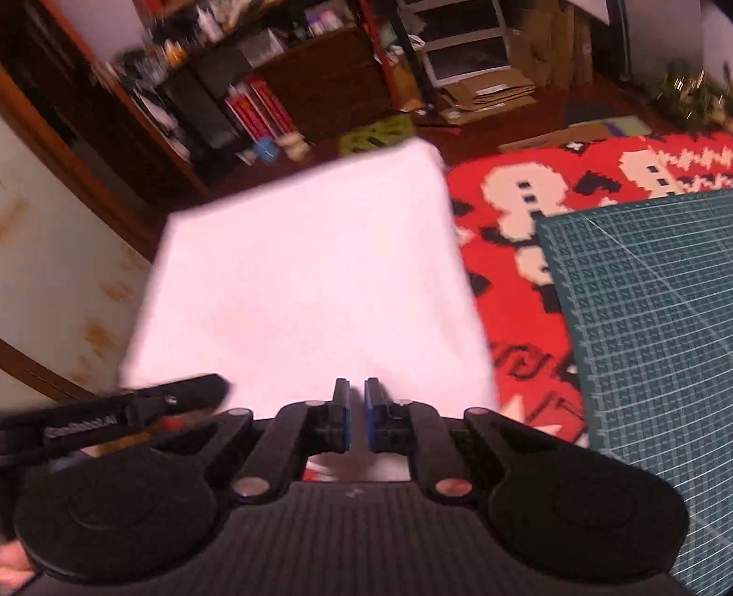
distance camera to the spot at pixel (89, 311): 1.01 m
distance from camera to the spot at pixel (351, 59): 1.24 m
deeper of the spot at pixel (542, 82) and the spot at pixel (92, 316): the spot at pixel (542, 82)
